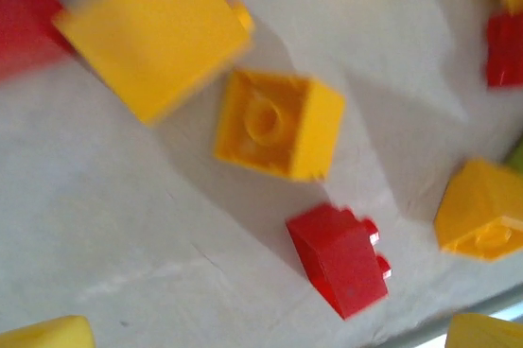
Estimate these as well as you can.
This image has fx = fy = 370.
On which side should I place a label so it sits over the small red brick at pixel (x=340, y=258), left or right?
right
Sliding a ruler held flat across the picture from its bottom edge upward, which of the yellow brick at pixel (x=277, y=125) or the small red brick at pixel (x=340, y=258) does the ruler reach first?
the small red brick
